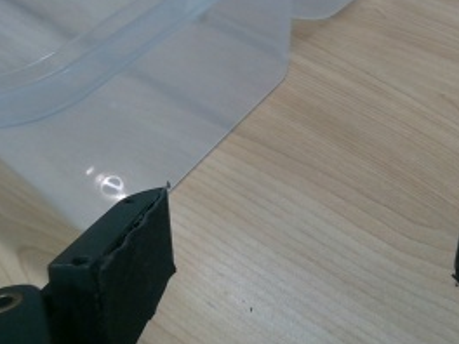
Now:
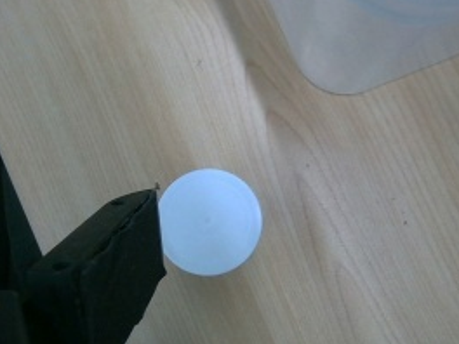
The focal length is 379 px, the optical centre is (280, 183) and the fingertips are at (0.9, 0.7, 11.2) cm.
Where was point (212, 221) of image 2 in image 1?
out of view
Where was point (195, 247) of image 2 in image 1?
out of view
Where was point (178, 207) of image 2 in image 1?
out of view
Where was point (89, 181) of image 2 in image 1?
out of view
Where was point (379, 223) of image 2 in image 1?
[222, 325]
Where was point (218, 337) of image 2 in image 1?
out of view
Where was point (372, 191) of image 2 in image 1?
[198, 296]
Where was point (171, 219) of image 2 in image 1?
out of view
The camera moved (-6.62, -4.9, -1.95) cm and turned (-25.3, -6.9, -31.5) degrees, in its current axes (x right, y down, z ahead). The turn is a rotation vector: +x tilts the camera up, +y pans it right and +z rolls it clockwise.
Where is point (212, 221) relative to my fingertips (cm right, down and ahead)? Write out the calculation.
Match in image 1: out of view, so can't triangulate
Depth ~ 14.0 cm
Right of the camera = (x - centre x) * depth / focal length = (212 - 280) * 14.0 / 379 = -2.5 cm
Down from the camera = (y - centre y) * depth / focal length = (221 - 183) * 14.0 / 379 = 1.4 cm
From the fingertips = (right, down, depth) - fingertips = (-2.5, 1.4, 14.0) - (0.9, 0.7, 11.2) = (-3.4, 0.7, 2.8) cm
Between the fingers? no
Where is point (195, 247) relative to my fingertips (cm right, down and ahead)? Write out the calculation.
Match in image 1: out of view, so can't triangulate
Depth ~ 13.8 cm
Right of the camera = (x - centre x) * depth / focal length = (195 - 280) * 13.8 / 379 = -3.1 cm
Down from the camera = (y - centre y) * depth / focal length = (247 - 183) * 13.8 / 379 = 2.3 cm
From the fingertips = (right, down, depth) - fingertips = (-3.1, 2.3, 13.8) - (0.9, 0.7, 11.2) = (-4.0, 1.6, 2.6) cm
Between the fingers? no
